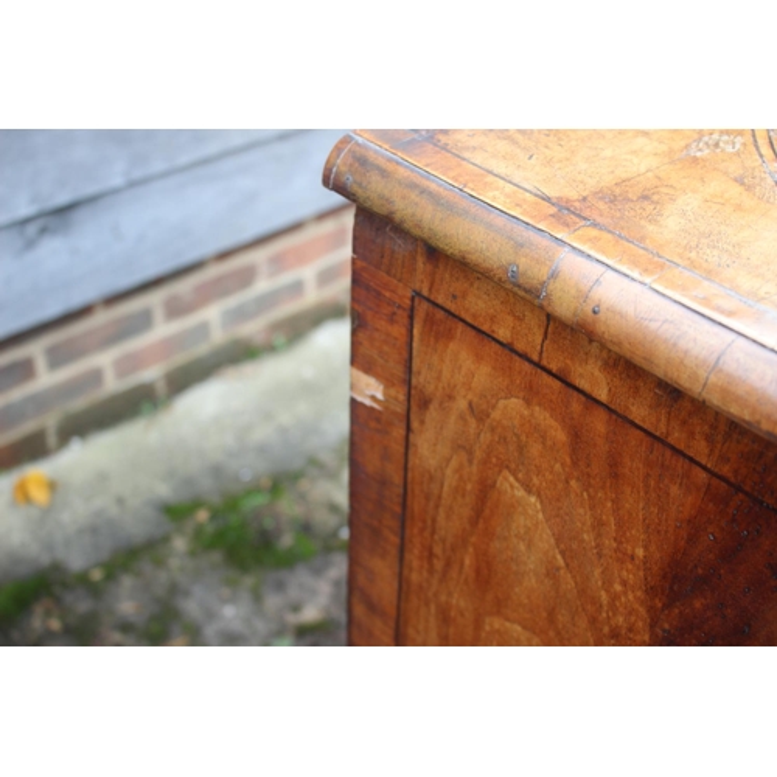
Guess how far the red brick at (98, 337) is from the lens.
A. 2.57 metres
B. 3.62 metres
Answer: A
